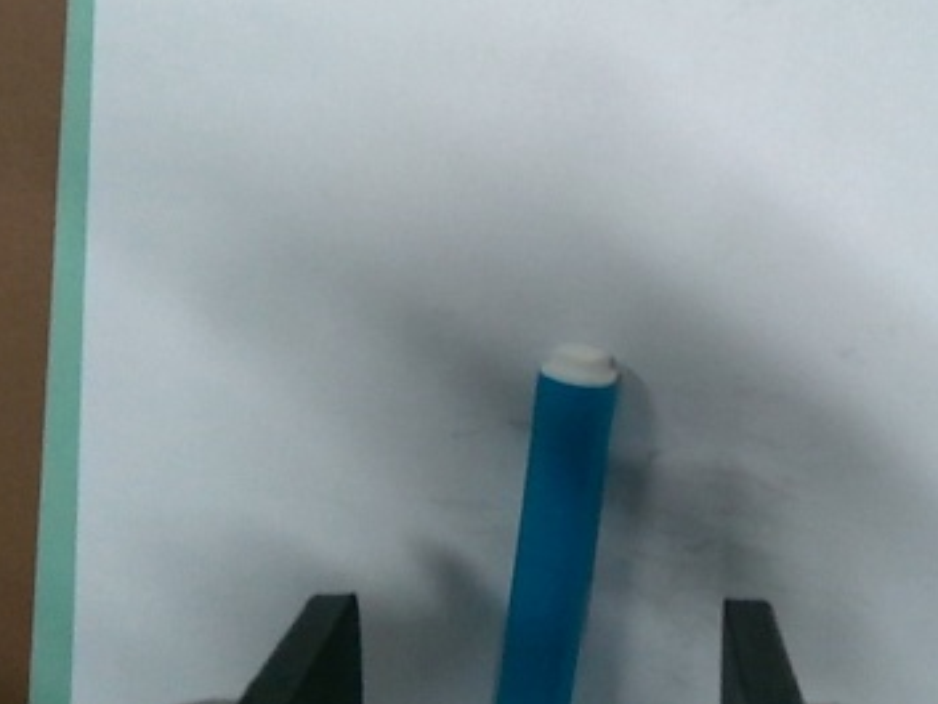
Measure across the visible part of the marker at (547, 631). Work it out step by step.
True size ≈ 1.5 cm
Edges: (505, 625), (581, 636)
Apparent size = √((581 − 505)² + (636 − 625)²) = 77 px
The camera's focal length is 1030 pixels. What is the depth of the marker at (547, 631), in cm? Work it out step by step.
Distance = focal length × true size / apparent size = 1030 × 1.5 / 77 = 20.1 cm
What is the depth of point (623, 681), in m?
0.22
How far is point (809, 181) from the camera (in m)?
0.20
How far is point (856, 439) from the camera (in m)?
0.21
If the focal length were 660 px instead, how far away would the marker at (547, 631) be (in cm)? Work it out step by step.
Distance = focal length × true size / apparent size = 660 × 1.5 / 77 = 12.9 cm
